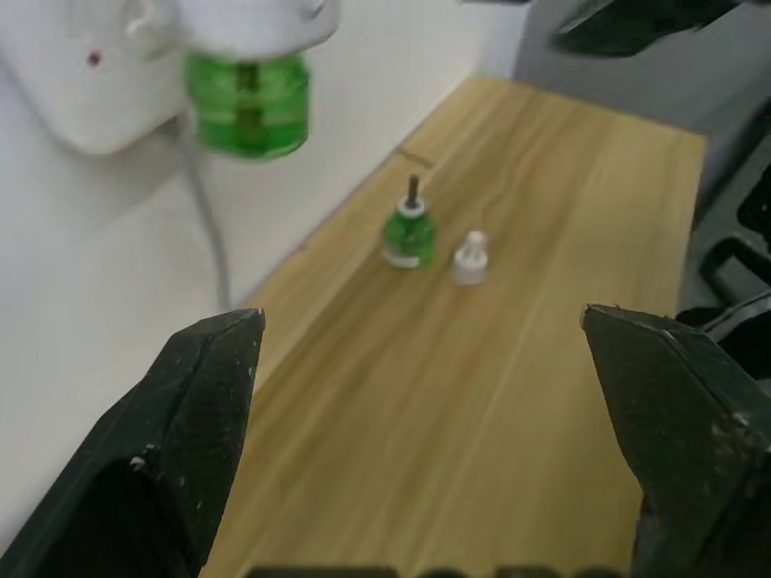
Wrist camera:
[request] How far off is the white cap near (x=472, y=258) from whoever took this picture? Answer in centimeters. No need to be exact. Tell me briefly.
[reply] In this image, the depth of the white cap near (x=472, y=258) is roughly 37 centimeters.
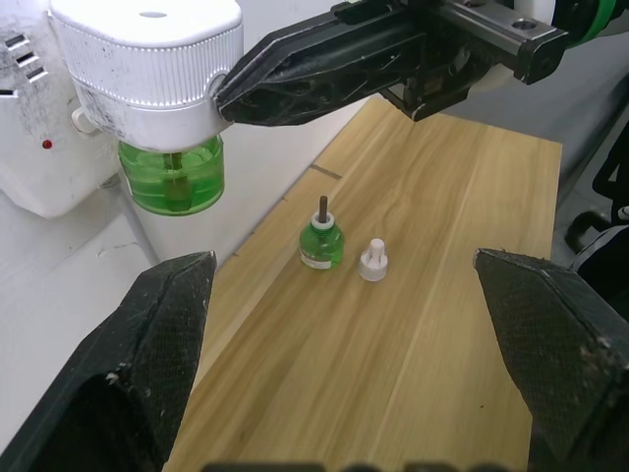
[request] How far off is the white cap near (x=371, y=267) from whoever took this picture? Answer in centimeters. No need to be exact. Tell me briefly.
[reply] In this image, the depth of the white cap near (x=371, y=267) is roughly 36 centimeters.
